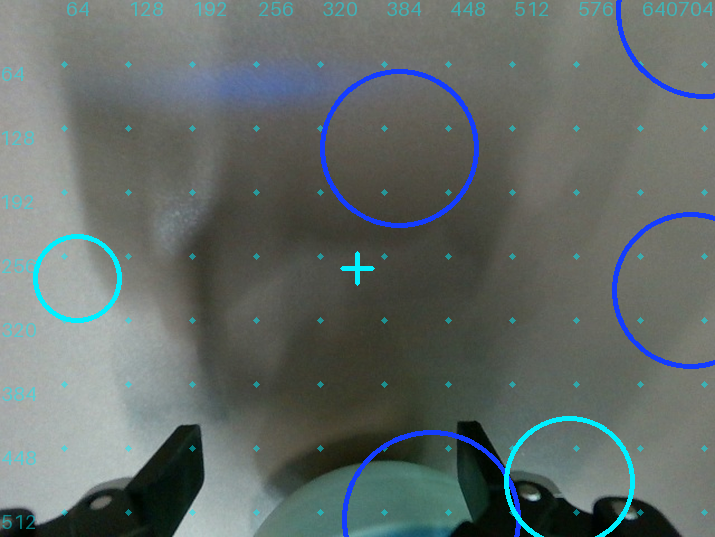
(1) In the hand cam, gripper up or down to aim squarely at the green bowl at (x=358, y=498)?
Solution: Nudge it down.
